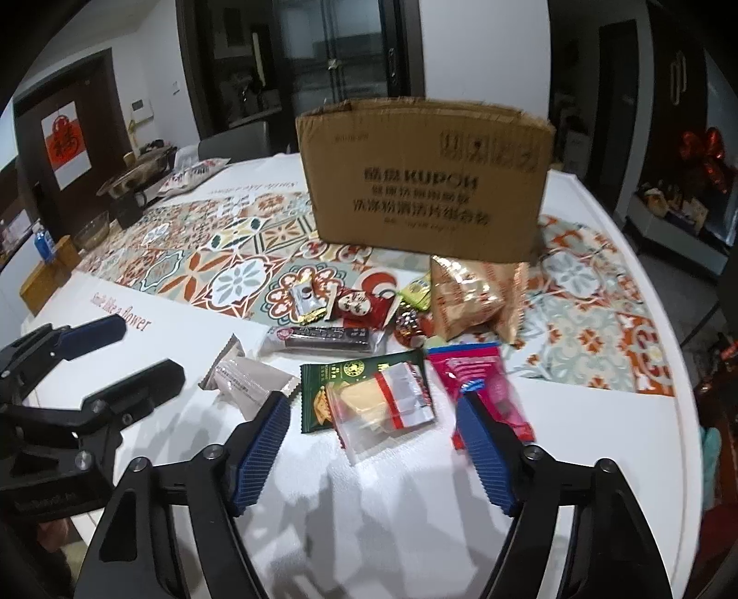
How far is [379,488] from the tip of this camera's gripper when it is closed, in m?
0.068

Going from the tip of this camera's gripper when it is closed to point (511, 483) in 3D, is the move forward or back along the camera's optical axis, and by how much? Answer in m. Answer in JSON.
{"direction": "back", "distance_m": 0.066}

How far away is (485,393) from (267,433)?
123mm

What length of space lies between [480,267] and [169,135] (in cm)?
250.0

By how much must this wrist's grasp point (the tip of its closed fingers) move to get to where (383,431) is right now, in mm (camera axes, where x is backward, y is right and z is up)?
(-28, 5, -30)

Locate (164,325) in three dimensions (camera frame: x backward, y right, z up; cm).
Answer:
(-25.9, -23.6, -0.9)

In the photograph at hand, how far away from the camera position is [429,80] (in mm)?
962

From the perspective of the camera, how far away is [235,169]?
27.28 inches

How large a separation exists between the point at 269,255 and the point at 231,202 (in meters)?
0.271

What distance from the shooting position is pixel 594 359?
18.6 cm

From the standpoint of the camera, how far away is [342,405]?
167 mm

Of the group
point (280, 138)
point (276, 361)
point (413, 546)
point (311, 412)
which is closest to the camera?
point (413, 546)

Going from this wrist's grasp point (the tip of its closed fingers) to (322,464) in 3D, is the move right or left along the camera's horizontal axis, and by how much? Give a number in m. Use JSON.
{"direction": "left", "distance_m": 0.033}

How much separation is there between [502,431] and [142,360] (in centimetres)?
32.5

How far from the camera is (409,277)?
27.1cm

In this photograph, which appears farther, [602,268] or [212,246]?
[212,246]

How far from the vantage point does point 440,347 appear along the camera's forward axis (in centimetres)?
19.0

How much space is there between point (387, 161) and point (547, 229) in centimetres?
24.6

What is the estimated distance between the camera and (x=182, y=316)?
10.47 inches

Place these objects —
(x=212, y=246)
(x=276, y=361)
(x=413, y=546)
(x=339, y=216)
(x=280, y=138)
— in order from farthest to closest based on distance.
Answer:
(x=280, y=138), (x=212, y=246), (x=339, y=216), (x=276, y=361), (x=413, y=546)

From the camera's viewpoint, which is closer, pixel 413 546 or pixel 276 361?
pixel 413 546

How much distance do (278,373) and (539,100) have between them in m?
1.478

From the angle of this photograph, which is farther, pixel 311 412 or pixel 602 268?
pixel 602 268

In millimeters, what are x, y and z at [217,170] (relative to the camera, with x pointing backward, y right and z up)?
(-717, -494, 467)

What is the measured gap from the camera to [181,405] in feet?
0.631

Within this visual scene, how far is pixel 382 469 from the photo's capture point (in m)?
0.156

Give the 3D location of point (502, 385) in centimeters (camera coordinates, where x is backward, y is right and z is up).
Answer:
(-16.9, 8.4, -4.5)
